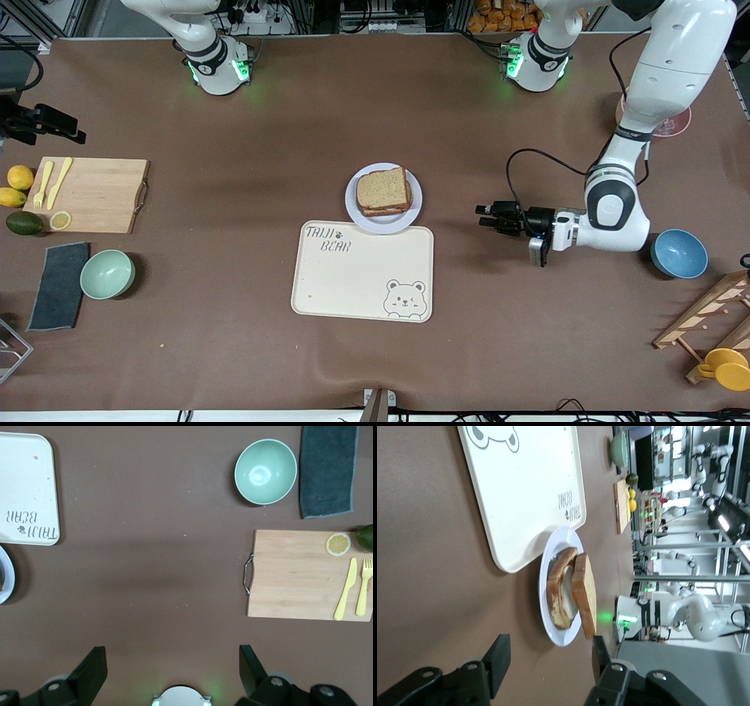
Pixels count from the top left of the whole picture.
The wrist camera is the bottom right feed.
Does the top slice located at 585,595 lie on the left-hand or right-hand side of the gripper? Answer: Hmm, right.
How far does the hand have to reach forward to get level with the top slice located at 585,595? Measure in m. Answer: Approximately 0.195 m.
